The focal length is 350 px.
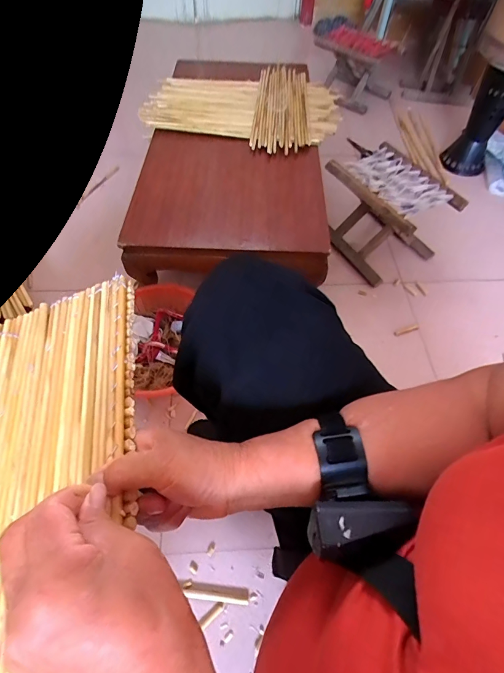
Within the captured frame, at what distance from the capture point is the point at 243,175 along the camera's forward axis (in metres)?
0.900

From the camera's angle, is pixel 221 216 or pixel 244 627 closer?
pixel 244 627

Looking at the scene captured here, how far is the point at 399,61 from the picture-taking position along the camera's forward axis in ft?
5.097

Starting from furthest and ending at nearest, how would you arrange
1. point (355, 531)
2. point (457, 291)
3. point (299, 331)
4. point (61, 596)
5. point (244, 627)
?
1. point (457, 291)
2. point (244, 627)
3. point (299, 331)
4. point (355, 531)
5. point (61, 596)

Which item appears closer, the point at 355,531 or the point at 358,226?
the point at 355,531

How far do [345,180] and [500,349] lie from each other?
1.836 feet

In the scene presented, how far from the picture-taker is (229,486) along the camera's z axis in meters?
0.262

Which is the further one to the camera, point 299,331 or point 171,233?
point 171,233

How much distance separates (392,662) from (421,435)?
137 mm

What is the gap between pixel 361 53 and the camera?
4.708 feet

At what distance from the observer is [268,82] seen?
112.1 cm

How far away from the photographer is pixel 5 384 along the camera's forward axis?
1.092ft

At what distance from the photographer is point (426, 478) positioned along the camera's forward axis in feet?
0.862

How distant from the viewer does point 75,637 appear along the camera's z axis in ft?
0.517

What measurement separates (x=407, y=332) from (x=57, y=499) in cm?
82.5

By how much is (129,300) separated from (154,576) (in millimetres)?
235

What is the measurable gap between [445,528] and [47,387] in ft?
1.045

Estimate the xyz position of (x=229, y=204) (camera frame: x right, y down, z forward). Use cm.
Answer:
(-5.1, -30.0, 80.7)

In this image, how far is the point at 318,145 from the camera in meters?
0.952

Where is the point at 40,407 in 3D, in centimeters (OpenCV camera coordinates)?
(-18.6, 6.2, 31.1)

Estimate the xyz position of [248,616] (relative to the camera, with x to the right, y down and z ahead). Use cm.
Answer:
(-0.5, 44.9, 56.9)

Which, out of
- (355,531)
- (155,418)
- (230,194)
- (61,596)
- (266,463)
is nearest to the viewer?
(61,596)

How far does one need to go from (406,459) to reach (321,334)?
0.121m
